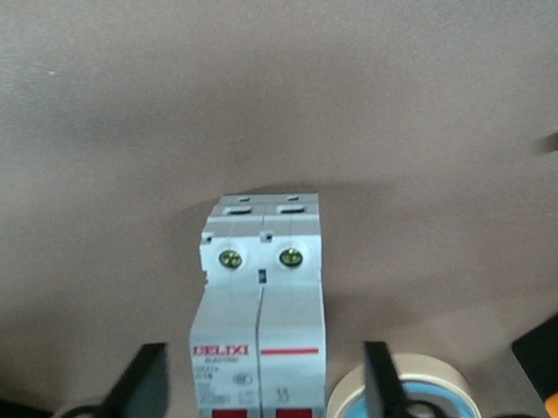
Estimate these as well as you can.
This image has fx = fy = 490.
Is it the case that the spot at (468, 200) lies farther from the camera than the breaker at (262, 322)?
yes
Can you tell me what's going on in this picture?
A white Delixi electrical module, which looks like a two-pole circuit breaker, sits on a plain brownish-grey surface beside what looks like a roll of tape, with dark gripper fingers at the bottom edge.
Find the distance between the breaker at (262, 322) and the spot at (284, 43). No need to be exact.
0.09 m
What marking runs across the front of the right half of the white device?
A red horizontal line
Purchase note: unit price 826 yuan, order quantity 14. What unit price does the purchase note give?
826 yuan
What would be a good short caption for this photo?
White electrical module near a robot gripper
What's the camera's distance to the spot at (284, 43)? No need to be exact.
0.16 m
How far off is the spot at (87, 66) from whoever took this picture? No need to be exact.
0.17 m
